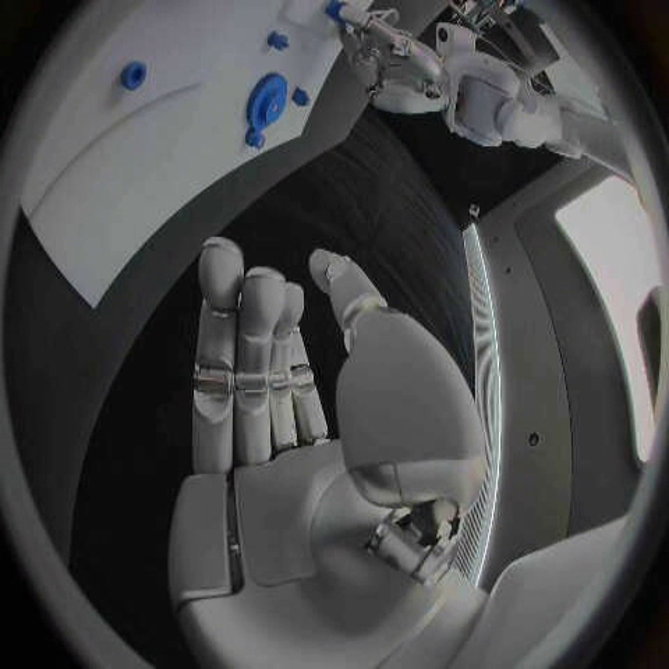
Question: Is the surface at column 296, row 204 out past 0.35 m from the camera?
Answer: Yep.

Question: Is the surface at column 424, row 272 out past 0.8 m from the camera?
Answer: Yep.

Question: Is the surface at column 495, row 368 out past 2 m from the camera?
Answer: Nope.

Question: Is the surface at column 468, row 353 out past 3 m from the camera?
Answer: Nope.

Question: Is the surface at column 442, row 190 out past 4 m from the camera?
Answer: Nope.

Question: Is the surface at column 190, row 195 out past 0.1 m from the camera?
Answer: Yep.

